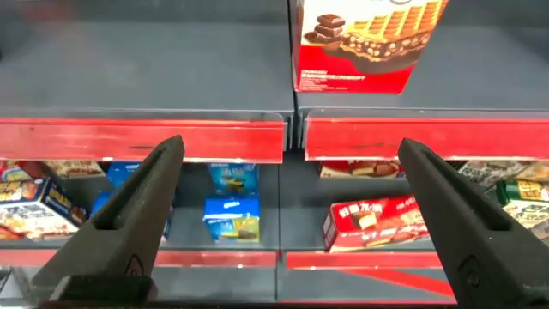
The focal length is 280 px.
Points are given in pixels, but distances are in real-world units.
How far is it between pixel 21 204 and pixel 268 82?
1.651 feet

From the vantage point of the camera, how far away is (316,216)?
625mm

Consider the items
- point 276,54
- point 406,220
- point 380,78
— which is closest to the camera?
point 380,78

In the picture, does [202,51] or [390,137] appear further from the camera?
[202,51]

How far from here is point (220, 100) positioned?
25.2 cm

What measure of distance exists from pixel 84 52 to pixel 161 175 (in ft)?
0.915

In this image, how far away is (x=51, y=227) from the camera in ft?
1.798

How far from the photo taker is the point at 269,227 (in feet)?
2.003

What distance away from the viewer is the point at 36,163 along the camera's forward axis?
0.618m

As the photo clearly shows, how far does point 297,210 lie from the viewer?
633mm

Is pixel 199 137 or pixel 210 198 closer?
pixel 199 137

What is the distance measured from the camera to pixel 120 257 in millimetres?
69

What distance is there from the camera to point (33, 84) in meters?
0.265

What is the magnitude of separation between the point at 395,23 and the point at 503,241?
169 mm

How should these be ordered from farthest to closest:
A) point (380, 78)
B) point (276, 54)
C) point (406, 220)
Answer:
point (406, 220), point (276, 54), point (380, 78)

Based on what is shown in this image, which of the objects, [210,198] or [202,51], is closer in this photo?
[202,51]

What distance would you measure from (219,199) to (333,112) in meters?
0.325

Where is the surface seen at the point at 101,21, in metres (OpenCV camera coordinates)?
(-0.202, -0.155, 0.328)

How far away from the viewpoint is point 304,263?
0.598 m

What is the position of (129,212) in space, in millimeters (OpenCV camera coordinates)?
(-42, 17, 82)

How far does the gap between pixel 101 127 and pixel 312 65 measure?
0.187 meters

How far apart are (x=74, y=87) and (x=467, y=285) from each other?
0.320 m

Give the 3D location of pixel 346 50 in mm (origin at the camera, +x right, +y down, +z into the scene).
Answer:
(56, -79, 215)
